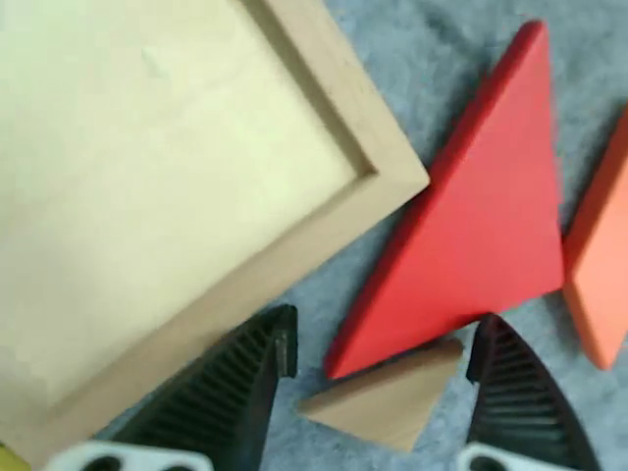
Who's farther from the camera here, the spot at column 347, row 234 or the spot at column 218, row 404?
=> the spot at column 347, row 234
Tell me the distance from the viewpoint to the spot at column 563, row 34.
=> around 4 inches
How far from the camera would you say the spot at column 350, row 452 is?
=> around 5 inches
